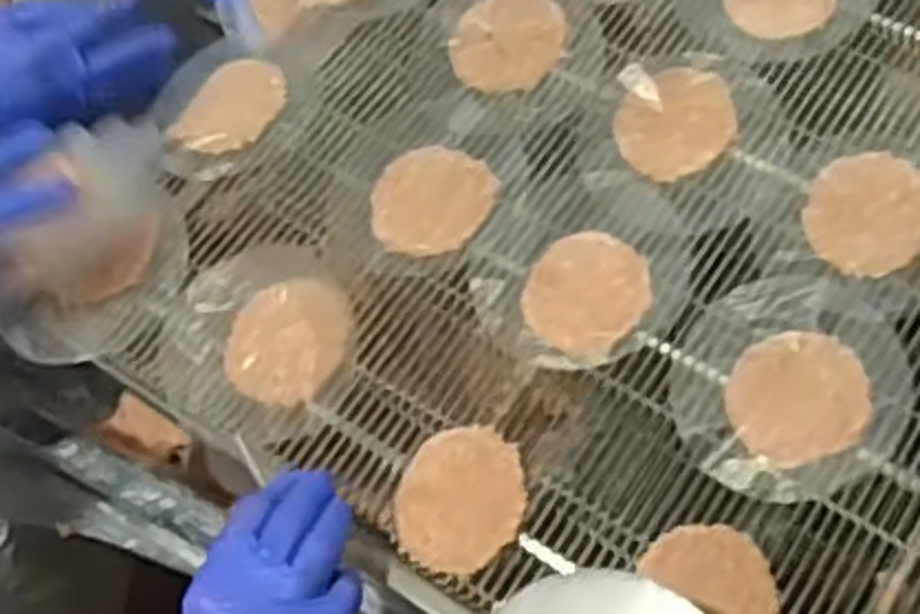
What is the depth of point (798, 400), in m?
0.636
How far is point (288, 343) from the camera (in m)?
0.688
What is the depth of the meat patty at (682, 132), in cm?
73.8
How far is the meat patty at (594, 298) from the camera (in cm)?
68.5
